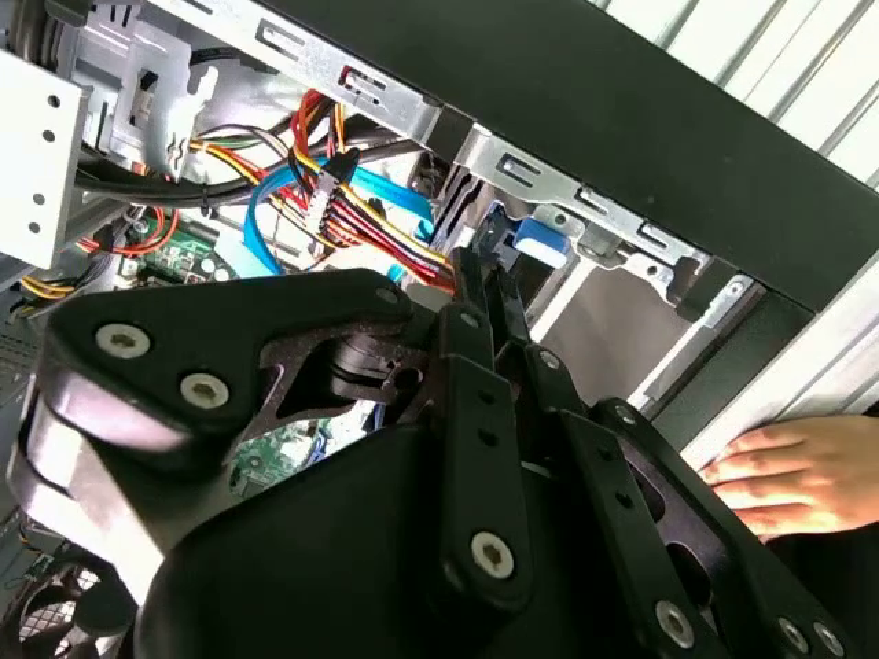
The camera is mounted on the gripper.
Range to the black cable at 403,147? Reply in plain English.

From the lens, the black cable at 403,147 is about 0.242 metres away.

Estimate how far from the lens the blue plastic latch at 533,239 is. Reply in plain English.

Seen from the camera, the blue plastic latch at 533,239 lies at a depth of 0.168 metres.

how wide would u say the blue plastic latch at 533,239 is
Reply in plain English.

Edge to edge, the blue plastic latch at 533,239 spans 0.011 metres.

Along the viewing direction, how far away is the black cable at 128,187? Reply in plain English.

The estimated depth of the black cable at 128,187 from the camera is 0.238 metres.

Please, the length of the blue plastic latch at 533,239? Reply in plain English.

The maximum extent of the blue plastic latch at 533,239 is roughly 0.017 metres.

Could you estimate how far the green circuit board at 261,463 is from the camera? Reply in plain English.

The estimated depth of the green circuit board at 261,463 from the camera is 0.414 metres.

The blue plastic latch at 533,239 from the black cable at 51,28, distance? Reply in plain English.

The estimated distance from the black cable at 51,28 to the blue plastic latch at 533,239 is 0.152 metres.

